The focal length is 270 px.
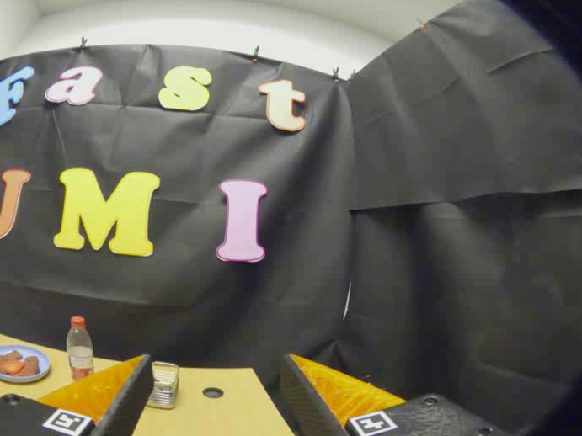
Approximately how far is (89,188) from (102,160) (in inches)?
4.79

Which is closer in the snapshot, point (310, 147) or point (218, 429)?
point (218, 429)

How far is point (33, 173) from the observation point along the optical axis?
61.3cm

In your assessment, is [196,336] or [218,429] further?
[196,336]

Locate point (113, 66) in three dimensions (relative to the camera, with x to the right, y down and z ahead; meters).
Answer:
(-0.653, -0.748, 0.754)

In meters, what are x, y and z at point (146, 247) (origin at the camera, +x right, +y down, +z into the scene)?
(-0.458, 0.104, 0.779)

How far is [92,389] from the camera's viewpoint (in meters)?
0.07

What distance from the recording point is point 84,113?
0.71m

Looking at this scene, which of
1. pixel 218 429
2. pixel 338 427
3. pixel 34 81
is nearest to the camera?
pixel 338 427

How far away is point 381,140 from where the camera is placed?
0.89m

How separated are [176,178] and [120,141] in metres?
0.26

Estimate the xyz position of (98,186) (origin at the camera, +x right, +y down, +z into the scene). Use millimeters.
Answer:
(-619, -135, 725)

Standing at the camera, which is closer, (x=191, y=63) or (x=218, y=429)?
(x=218, y=429)

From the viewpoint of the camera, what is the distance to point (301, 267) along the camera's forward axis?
0.92m

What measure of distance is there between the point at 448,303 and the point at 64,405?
75.1 centimetres

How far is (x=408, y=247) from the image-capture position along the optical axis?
75.2 centimetres

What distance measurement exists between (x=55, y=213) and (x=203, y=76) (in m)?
0.81

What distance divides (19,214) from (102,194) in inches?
13.57

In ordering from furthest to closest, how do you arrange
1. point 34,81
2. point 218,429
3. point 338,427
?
point 34,81, point 218,429, point 338,427

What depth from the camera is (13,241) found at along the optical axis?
54.9cm

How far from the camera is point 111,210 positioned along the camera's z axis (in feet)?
2.43

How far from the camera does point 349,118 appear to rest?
104.7 cm

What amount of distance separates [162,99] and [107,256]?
0.68 metres
